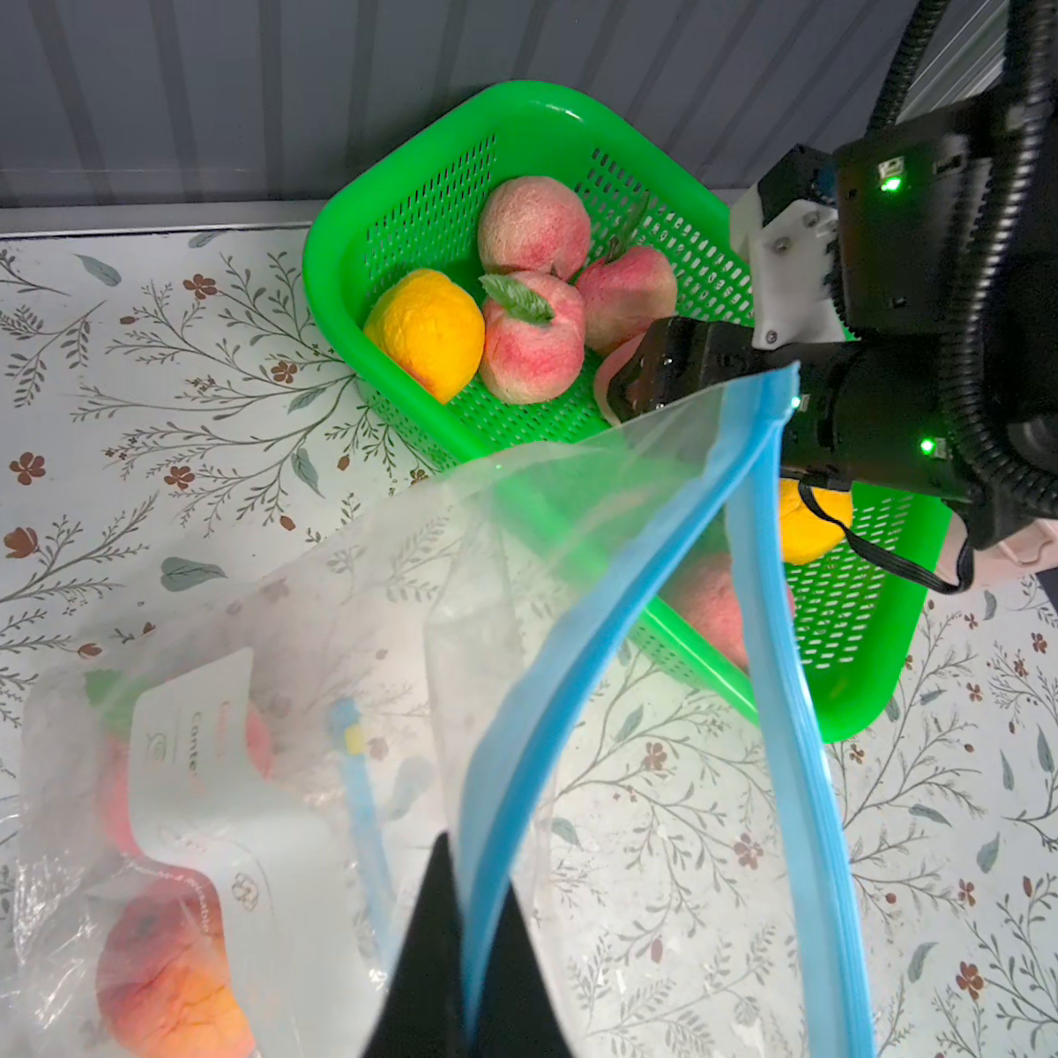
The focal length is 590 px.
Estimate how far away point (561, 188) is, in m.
0.380
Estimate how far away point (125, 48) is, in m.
0.317
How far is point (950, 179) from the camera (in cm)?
16.7
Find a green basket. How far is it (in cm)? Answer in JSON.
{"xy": [398, 222], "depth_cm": 33.7}
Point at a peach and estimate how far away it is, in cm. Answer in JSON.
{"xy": [534, 222], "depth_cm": 37.1}
